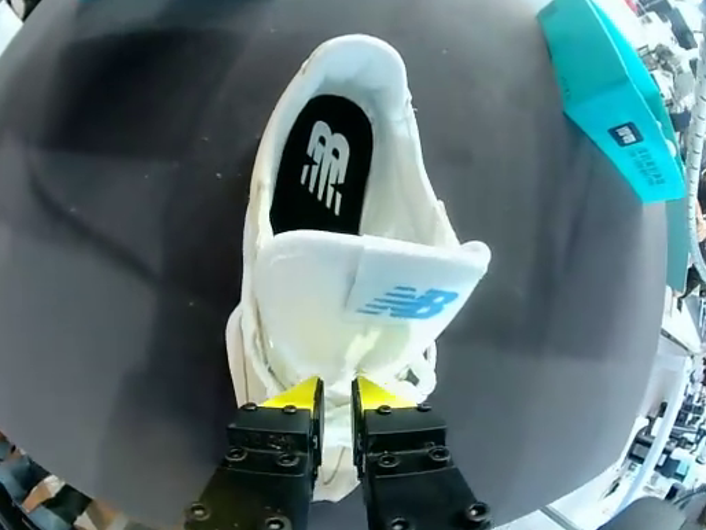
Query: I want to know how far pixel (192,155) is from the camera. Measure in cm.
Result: 19.0 cm
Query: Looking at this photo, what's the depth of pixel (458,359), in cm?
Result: 24.2 cm
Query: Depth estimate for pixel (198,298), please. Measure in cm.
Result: 19.0 cm
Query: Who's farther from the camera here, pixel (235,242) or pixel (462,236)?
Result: pixel (462,236)
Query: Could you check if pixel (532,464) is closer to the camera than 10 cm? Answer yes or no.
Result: no
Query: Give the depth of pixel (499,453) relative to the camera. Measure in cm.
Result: 26.0 cm
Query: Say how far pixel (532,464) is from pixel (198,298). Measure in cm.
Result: 46.3 cm
